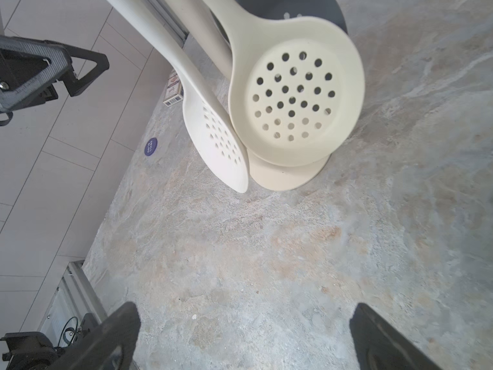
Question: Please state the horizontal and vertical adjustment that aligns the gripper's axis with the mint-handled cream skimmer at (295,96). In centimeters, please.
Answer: 4.2 cm to the right / 7.0 cm up.

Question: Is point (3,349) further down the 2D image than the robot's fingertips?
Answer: Yes.

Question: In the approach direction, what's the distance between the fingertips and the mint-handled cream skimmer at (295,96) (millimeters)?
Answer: 135 mm.

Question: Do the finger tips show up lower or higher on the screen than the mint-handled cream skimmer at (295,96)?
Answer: Lower.

